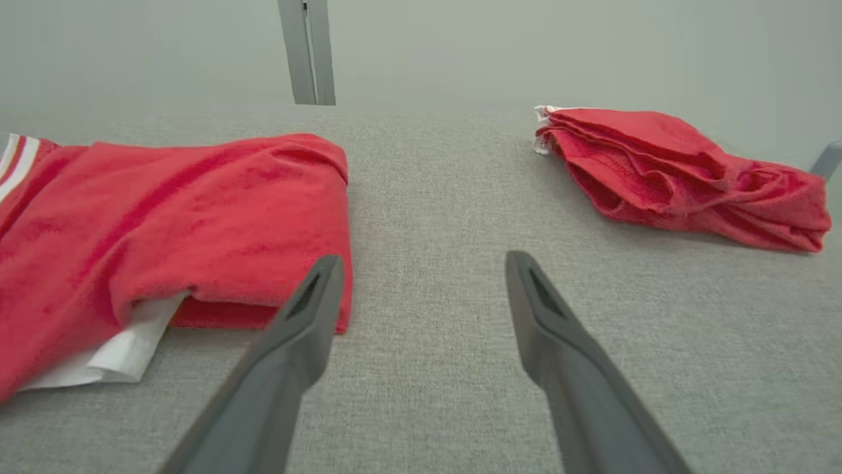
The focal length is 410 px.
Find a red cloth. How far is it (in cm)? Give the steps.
Location: (661, 181)
Edges: (557, 151), (825, 202)
Size in pixels = √((825 − 557)² + (202 − 151)²) = 273 px
True size ≈ 16.9 cm
Depth = focal length × true size ÷ size in pixels = 410 × 16.9 ÷ 273 = 25.4 cm
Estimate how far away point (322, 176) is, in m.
0.229
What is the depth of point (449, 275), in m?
0.232
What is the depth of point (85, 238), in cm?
19.2
